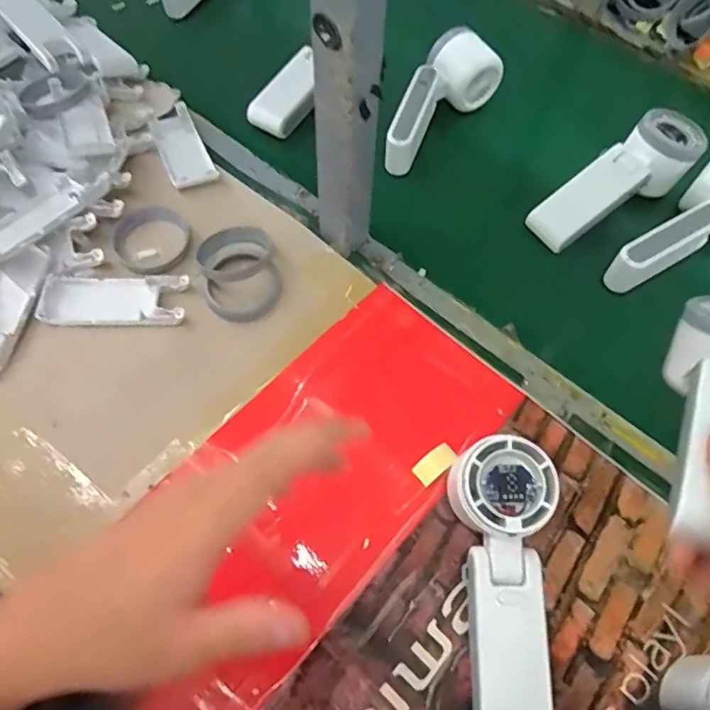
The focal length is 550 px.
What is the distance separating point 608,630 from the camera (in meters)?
0.334

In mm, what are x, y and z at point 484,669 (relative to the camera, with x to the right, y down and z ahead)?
(72, 174, 304)

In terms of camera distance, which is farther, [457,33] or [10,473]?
[457,33]

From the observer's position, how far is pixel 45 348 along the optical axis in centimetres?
40.4

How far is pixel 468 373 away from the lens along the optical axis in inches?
16.01

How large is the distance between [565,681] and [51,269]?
1.475 ft

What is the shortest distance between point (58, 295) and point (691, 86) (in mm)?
679

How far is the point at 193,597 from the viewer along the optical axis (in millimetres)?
207

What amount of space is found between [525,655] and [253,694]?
0.153 metres

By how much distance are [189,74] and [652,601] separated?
704 millimetres

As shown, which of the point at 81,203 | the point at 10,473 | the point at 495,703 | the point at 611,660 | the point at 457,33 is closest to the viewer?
the point at 495,703

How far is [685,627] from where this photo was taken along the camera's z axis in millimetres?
337

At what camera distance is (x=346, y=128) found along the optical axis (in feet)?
1.126

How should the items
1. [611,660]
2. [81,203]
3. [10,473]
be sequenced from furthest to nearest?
1. [81,203]
2. [10,473]
3. [611,660]

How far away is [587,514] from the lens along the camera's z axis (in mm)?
363

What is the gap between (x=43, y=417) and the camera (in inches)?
15.21

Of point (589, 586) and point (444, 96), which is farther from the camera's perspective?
point (444, 96)

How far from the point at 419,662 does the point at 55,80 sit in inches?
21.84

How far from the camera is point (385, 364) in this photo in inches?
16.00

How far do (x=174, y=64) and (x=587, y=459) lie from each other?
621 millimetres

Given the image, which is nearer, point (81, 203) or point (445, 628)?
point (445, 628)

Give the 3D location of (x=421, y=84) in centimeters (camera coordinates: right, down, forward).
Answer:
(6.1, -24.7, 50.2)

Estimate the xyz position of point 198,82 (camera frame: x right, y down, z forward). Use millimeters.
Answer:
(-192, -335, 675)
